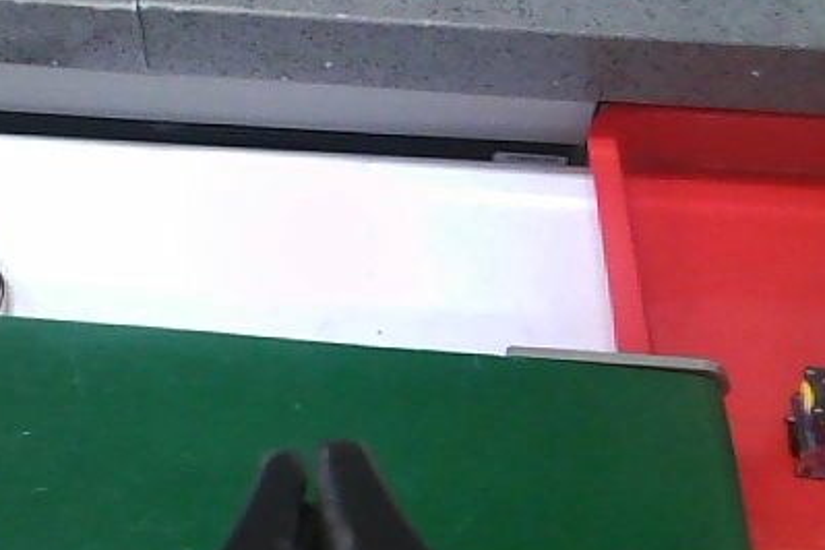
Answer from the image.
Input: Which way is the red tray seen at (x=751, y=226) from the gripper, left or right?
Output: right
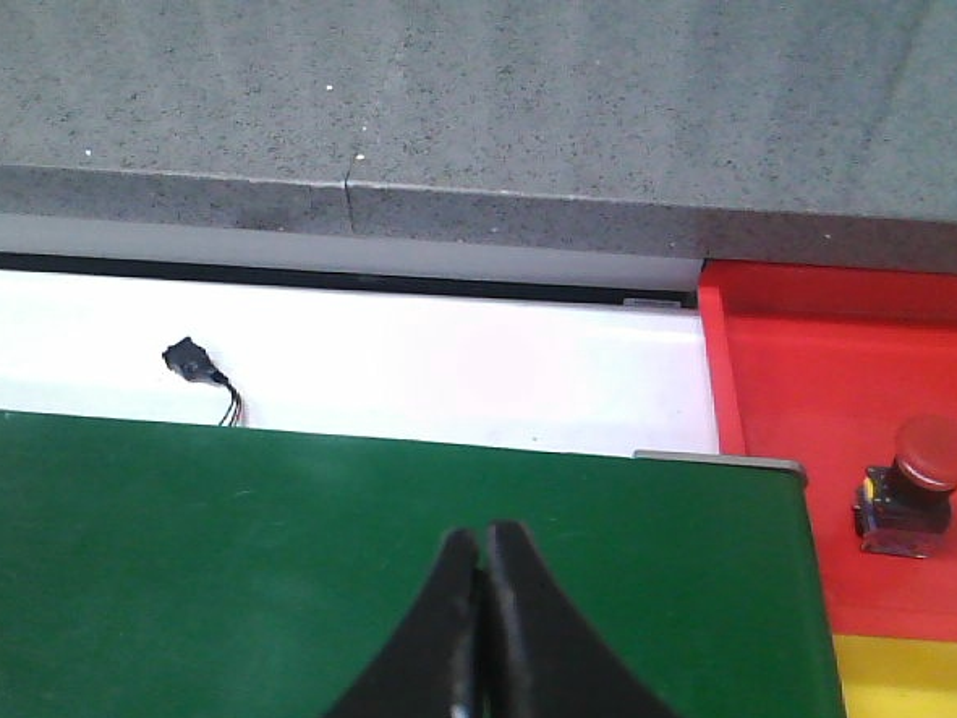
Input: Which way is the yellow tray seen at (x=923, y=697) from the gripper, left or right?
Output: right
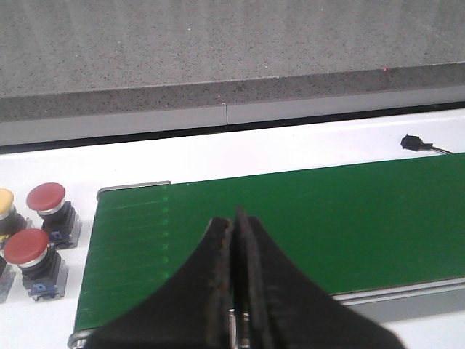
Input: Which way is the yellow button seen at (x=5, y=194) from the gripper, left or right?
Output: left
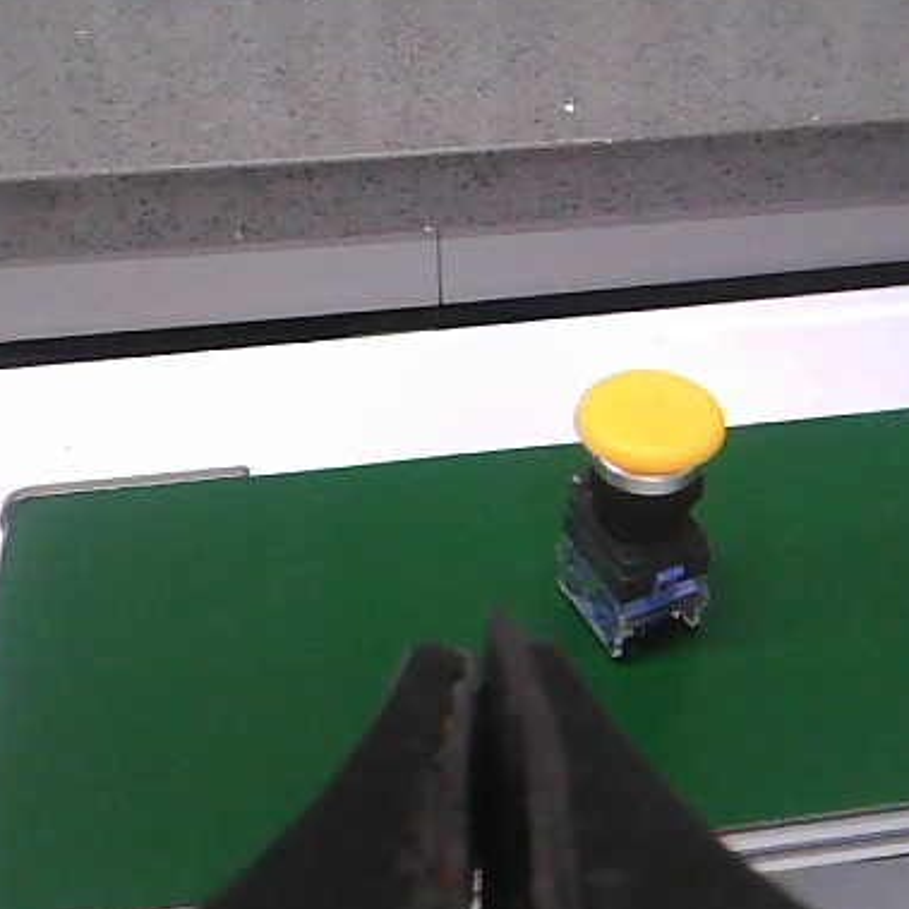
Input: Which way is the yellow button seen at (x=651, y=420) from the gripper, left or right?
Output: right
